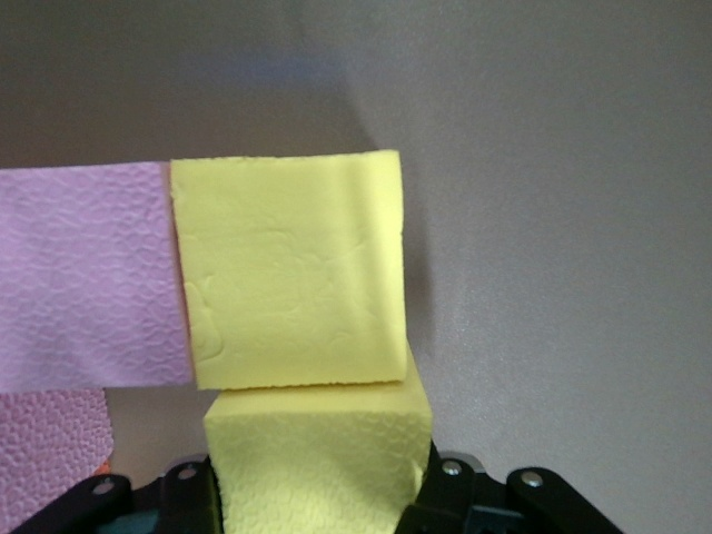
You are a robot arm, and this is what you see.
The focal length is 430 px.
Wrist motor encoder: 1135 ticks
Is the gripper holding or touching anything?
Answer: It appears to have a textured yellow block between its black fingers.
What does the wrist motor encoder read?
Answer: 1135 ticks
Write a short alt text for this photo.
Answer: Soft, textured yellow and purple-pink blocks near a black robot gripper, against a plain grey surface.
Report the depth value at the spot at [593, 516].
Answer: Approx. 9.3 cm
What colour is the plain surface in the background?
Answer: Grey
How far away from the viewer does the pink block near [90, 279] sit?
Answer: Approx. 10.9 cm
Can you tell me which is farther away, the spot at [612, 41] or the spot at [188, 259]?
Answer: The spot at [612, 41]
